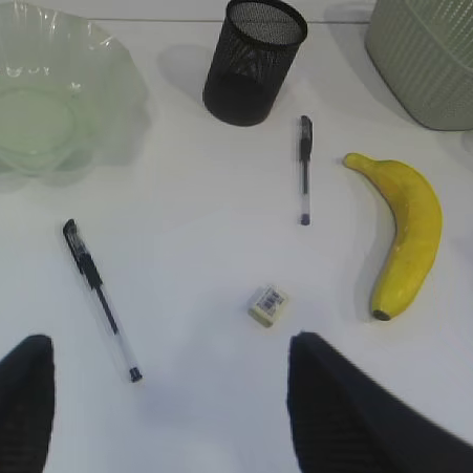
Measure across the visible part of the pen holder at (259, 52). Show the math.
Physical span ~ 7.5 cm
Edge pixels: (215, 51), (287, 71)
Span in pixels = sqrt((287 - 215)**2 + (71 - 51)**2) = 75 px
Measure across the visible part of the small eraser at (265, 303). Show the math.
Physical span ~ 2.3 cm
Edge pixels: (255, 297), (279, 312)
Span in pixels = sqrt((279 - 255)**2 + (312 - 297)**2) = 28 px
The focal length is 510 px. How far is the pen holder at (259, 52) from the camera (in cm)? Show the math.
Depth = focal length * physical span / span in pixels = 510 * 7.5 / 75 = 51.0 cm
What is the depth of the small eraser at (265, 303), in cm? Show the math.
Depth = focal length * physical span / span in pixels = 510 * 2.3 / 28 = 41.9 cm
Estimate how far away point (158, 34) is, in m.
0.630
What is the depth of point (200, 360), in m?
0.410
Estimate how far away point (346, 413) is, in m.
0.087
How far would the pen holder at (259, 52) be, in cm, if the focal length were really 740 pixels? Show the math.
Depth = focal length * physical span / span in pixels = 740 * 7.5 / 75 = 74.0 cm
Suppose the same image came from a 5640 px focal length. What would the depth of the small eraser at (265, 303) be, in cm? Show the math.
Depth = focal length * physical span / span in pixels = 5640 * 2.3 / 28 = 463.3 cm
